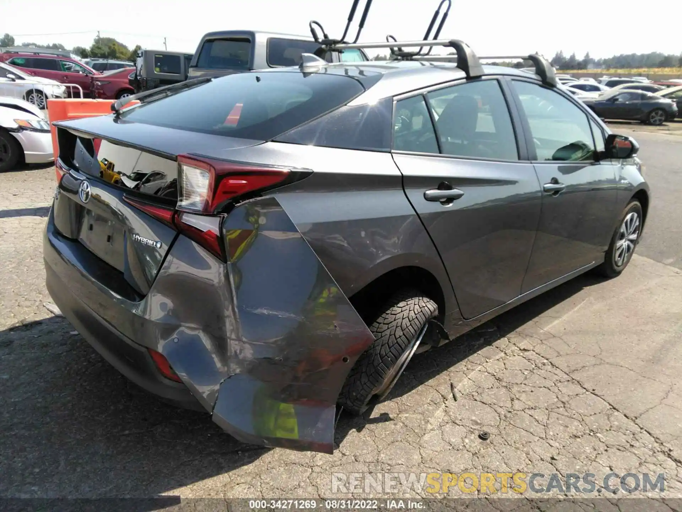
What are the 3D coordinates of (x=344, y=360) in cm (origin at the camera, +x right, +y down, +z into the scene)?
(1, 43, 221)

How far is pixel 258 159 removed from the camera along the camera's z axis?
6.65ft

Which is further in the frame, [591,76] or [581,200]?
[591,76]

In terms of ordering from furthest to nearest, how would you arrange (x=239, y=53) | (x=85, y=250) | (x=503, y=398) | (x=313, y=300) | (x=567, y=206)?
(x=239, y=53) → (x=567, y=206) → (x=503, y=398) → (x=85, y=250) → (x=313, y=300)

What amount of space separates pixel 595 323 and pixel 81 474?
11.3 feet

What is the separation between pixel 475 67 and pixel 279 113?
53.4 inches

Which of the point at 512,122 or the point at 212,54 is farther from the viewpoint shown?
the point at 212,54

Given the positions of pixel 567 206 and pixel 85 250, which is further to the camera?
pixel 567 206

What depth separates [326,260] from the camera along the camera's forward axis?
6.97ft

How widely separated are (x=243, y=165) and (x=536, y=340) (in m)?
2.58

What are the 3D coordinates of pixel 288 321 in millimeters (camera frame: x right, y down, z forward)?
(-199, 249, 2031)

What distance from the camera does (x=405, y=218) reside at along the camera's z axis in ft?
7.96

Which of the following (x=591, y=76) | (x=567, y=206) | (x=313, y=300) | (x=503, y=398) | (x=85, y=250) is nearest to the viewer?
(x=313, y=300)

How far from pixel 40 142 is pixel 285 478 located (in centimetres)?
747

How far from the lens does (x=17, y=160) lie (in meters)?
7.99

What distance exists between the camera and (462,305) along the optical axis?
2977 mm

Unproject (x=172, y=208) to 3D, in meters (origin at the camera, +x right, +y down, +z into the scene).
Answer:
(-0.64, -0.18, 2.04)

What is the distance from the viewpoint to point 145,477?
2273 millimetres

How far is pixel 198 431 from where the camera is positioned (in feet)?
8.49

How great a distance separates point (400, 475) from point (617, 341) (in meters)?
2.13

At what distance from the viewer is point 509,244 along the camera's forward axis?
124 inches

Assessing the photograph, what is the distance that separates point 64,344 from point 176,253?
168 centimetres

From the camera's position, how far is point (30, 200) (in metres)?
6.42
